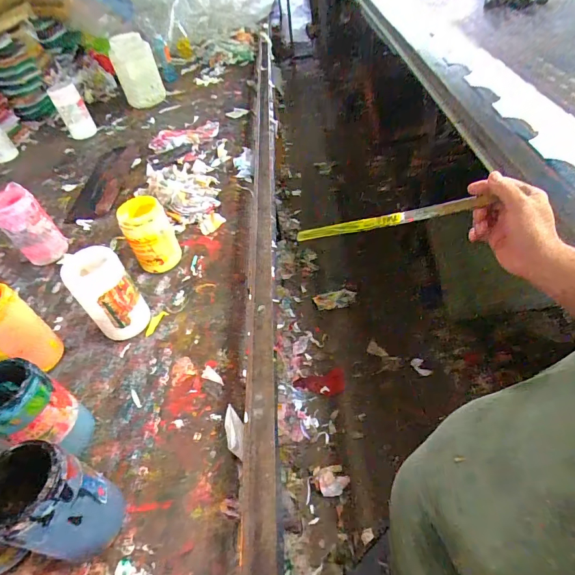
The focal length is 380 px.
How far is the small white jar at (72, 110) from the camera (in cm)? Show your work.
Edge pixels: (58, 84), (88, 138)
Real span ≈ 23.2 cm
Span in the image = √((88 - 58)² + (138 - 84)²) = 62 px
Distance from the camera = focal length × real span / span in the image = 380 × 23.2 / 62 = 142.2 cm
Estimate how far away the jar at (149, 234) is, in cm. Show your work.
Edge pixels: (130, 198), (168, 271)
Real span ≈ 17.7 cm
Span in the image = √((168 - 130)² + (271 - 198)²) = 82 px
Distance from the camera = focal length × real span / span in the image = 380 × 17.7 / 82 = 82.0 cm
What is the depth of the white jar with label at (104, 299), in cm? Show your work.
Edge pixels: (79, 250), (132, 338)
Real span ≈ 19.0 cm
Span in the image = √((132 - 79)² + (338 - 250)²) = 103 px
Distance from the camera = focal length × real span / span in the image = 380 × 19.0 / 103 = 70.1 cm
